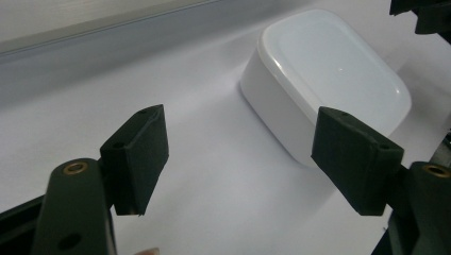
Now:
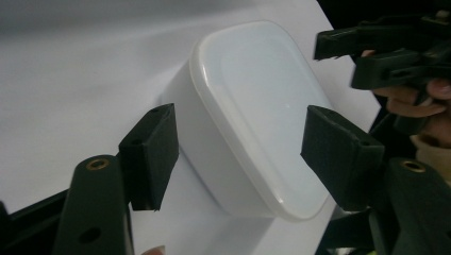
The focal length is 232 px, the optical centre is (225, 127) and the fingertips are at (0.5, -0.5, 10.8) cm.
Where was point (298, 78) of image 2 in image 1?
[351, 47]
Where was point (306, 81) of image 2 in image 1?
[360, 49]
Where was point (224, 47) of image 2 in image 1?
[282, 32]
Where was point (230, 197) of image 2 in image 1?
[298, 148]
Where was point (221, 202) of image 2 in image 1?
[292, 152]
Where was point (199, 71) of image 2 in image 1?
[265, 51]
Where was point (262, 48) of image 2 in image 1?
[314, 29]
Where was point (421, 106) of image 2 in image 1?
out of view
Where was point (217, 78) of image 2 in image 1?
[279, 54]
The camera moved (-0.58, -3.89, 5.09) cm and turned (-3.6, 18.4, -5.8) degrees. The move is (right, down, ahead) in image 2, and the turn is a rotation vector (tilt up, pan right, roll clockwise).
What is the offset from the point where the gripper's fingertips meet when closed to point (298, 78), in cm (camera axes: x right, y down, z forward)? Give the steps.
In image 1: (351, 47)
Lens distortion: small
Corrected for the turn = (351, 47) rotated by (3.6, -18.4, 5.8) degrees = (275, 49)
Disparity in y = 49 - 78 = -29 px
Pixels from centre = 49 - 127 = -78 px
Depth = (focal length * move down - pixels from centre * move ahead) / disparity = (232 * (-3.89) - (-78) * 5.09) / (-29) = (-902.48 - (-397.02)) / (-29) = -505.46 / (-29) = 17.4 cm
Right of the camera = (x - centre x) * depth / focal length = (298 - 225) * 17.4 / 232 = 5.5 cm
Down from the camera = (y - centre y) * depth / focal length = (78 - 127) * 17.4 / 232 = -3.7 cm
From the fingertips = (right, down, depth) - fingertips = (5.5, -3.7, 17.4) - (0.5, -0.5, 10.8) = (5.0, -3.2, 6.6) cm
Would closing now pinch that exact spot? no
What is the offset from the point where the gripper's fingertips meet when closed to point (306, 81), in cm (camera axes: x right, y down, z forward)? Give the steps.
In image 1: (360, 49)
Lens distortion: small
Corrected for the turn = (360, 49) rotated by (3.6, -18.4, 5.8) degrees = (282, 52)
Disparity in y = 52 - 81 = -29 px
Pixels from centre = 52 - 127 = -75 px
Depth = (focal length * move down - pixels from centre * move ahead) / disparity = (232 * (-3.89) - (-75) * 5.09) / (-29) = (-902.48 - (-381.75)) / (-29) = -520.73 / (-29) = 18.0 cm
Right of the camera = (x - centre x) * depth / focal length = (306 - 225) * 18.0 / 232 = 6.3 cm
Down from the camera = (y - centre y) * depth / focal length = (81 - 127) * 18.0 / 232 = -3.6 cm
From the fingertips = (right, down, depth) - fingertips = (6.3, -3.6, 18.0) - (0.5, -0.5, 10.8) = (5.8, -3.1, 7.2) cm
Would closing now pinch that exact spot? no
